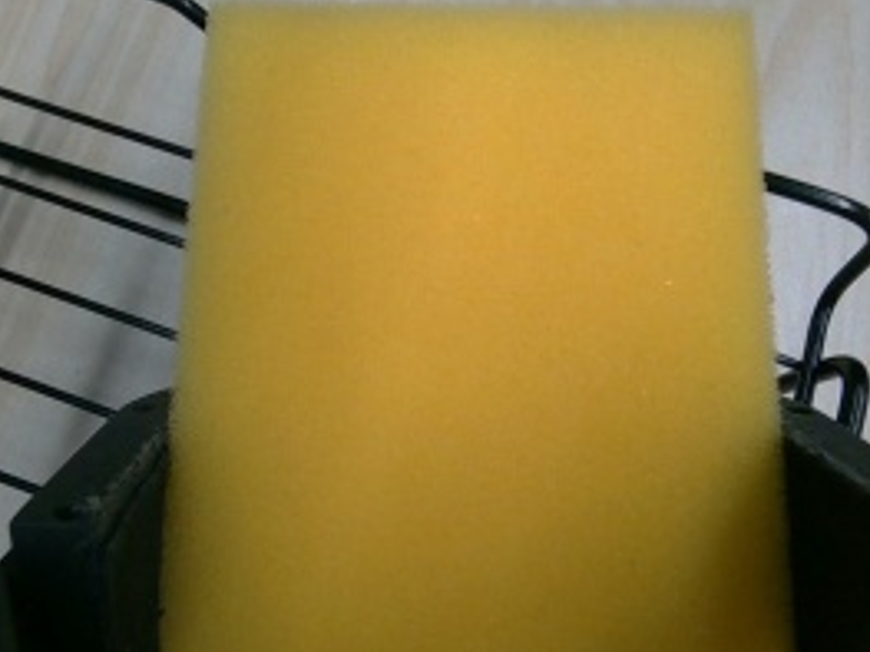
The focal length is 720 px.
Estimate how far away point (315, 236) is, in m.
0.08
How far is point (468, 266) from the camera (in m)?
0.08
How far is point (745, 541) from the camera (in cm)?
7.9
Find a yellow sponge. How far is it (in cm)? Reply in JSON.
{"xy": [478, 541], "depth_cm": 7.7}
